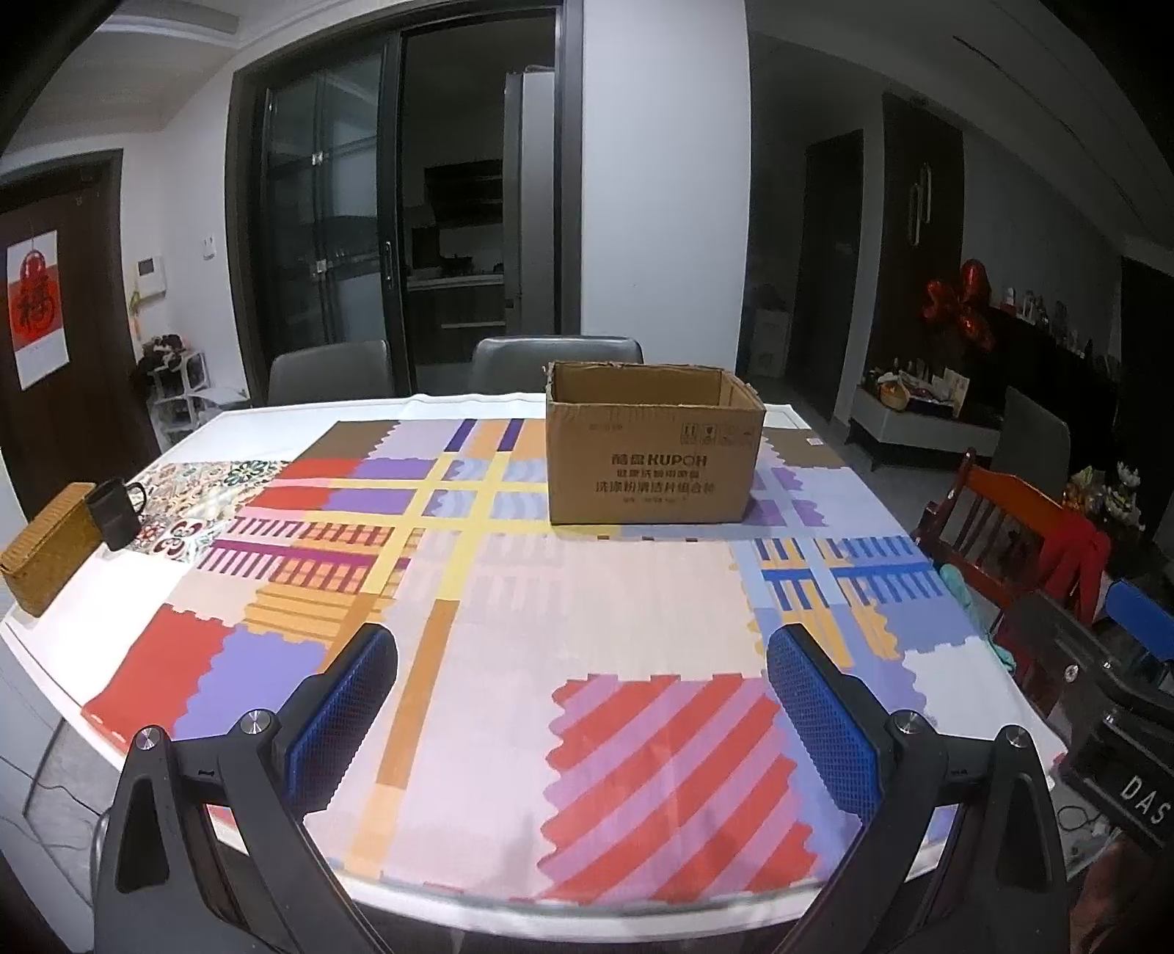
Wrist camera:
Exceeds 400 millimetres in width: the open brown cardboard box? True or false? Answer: false
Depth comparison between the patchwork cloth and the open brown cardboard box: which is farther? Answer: the open brown cardboard box
